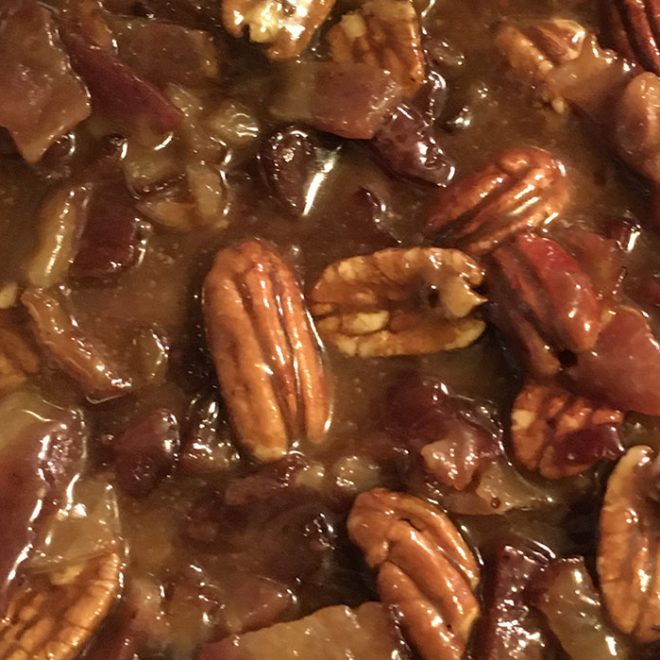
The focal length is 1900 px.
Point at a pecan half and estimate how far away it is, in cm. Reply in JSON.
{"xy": [263, 351], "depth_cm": 28.6}
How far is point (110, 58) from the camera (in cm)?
29.5
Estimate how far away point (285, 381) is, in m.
0.286
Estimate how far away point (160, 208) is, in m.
0.297
